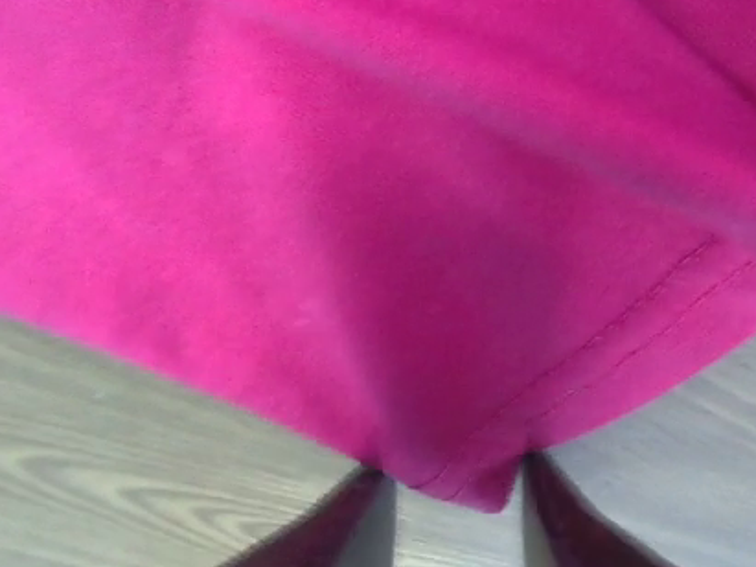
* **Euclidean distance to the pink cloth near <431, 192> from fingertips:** 0.069 meters
